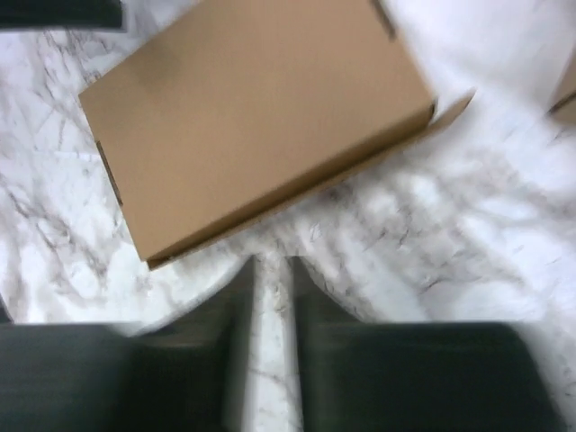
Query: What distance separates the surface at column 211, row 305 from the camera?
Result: Maybe 9.1cm.
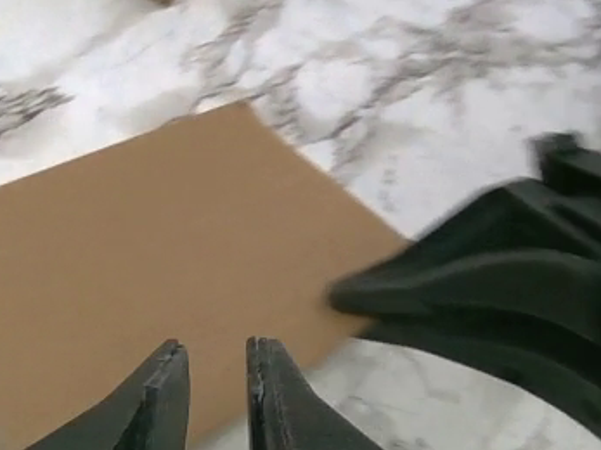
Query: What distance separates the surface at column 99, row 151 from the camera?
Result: Maybe 32.3cm.
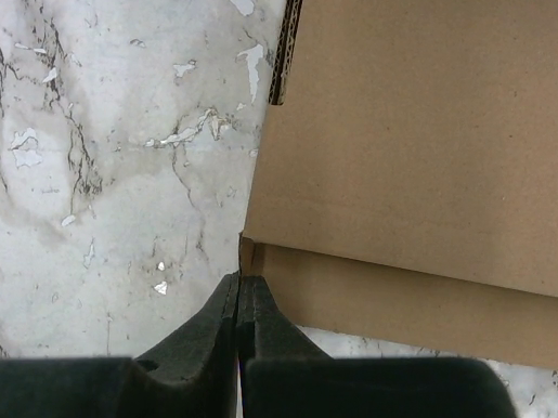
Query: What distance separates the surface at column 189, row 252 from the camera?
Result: Maybe 16.4cm.
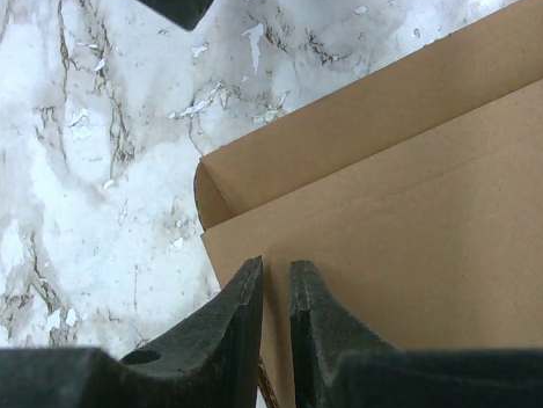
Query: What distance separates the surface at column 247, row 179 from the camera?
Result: Maybe 18.1cm.
